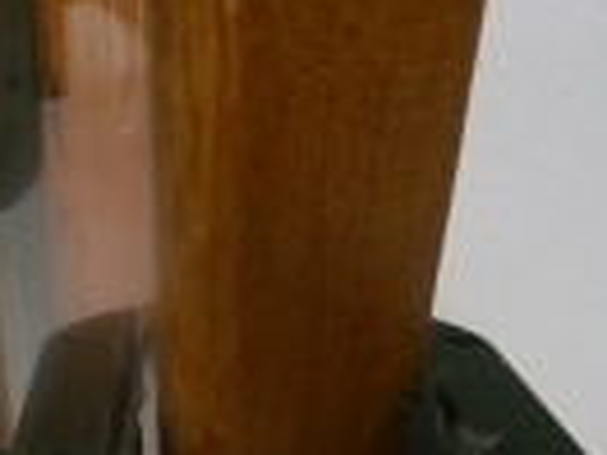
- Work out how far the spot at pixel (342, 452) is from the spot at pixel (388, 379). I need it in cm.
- 0.8 centimeters
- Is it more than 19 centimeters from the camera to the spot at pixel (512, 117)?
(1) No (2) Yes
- 2
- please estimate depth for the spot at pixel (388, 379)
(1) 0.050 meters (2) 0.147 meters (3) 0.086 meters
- 3
